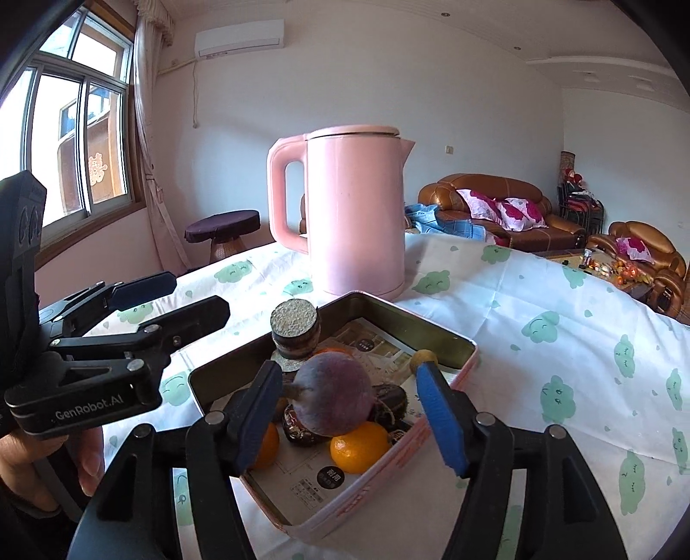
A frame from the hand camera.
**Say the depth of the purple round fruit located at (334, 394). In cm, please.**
The z-distance from the camera to the purple round fruit located at (334, 394) is 12.9 centimeters.

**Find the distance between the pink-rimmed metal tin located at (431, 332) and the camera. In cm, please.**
From where the picture was taken, the pink-rimmed metal tin located at (431, 332) is about 23.7 centimeters away.

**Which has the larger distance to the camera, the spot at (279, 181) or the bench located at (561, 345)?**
In this photo, of the spot at (279, 181) and the bench located at (561, 345), the more distant one is the spot at (279, 181).

